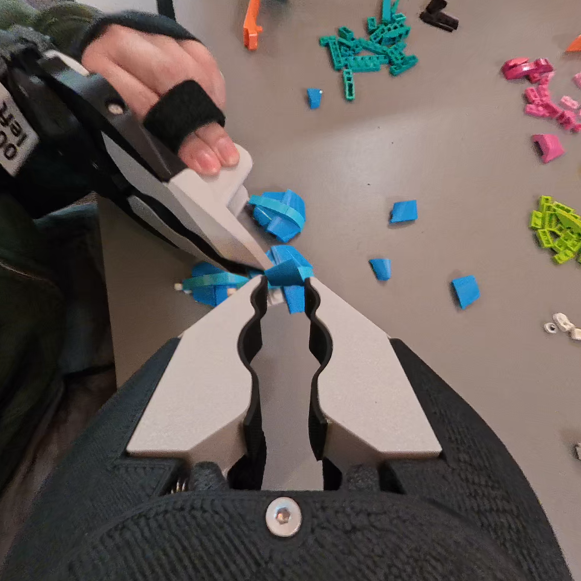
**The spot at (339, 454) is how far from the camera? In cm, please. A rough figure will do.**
7

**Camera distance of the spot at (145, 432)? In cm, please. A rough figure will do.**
7

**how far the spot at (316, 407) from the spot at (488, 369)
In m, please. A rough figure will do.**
0.22

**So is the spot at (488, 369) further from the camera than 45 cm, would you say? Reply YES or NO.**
NO

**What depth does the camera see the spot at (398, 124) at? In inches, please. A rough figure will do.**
12

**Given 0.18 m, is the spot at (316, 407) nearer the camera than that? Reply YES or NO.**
YES

